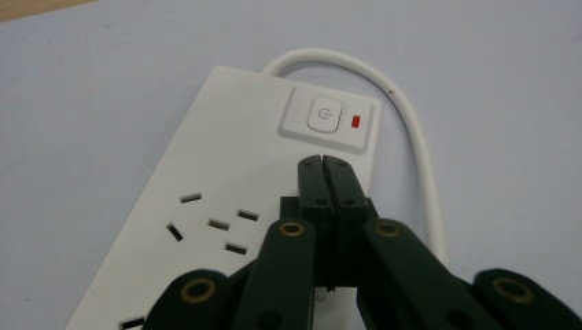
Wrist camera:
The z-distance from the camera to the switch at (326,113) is 5.2 inches.
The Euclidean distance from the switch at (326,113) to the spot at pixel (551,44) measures 7.0 inches.
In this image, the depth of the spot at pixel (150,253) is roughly 4.1 inches.
